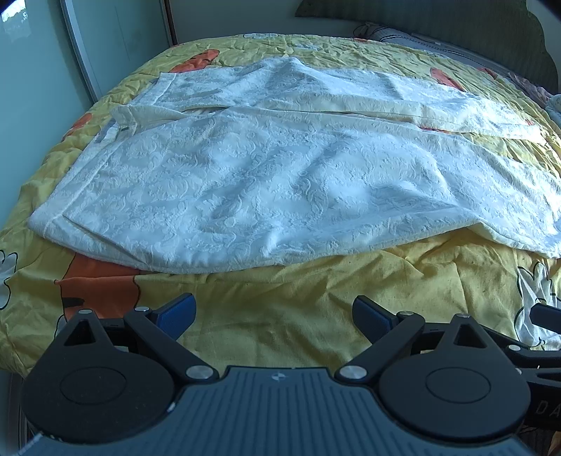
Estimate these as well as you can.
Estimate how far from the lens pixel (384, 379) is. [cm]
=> 5.5 cm
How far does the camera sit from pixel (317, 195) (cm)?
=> 21.4 cm
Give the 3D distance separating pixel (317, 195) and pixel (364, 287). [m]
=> 0.085 m
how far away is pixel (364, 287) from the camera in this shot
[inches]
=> 6.8 in
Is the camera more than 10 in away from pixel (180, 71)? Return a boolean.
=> true
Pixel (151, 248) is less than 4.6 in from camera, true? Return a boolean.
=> false
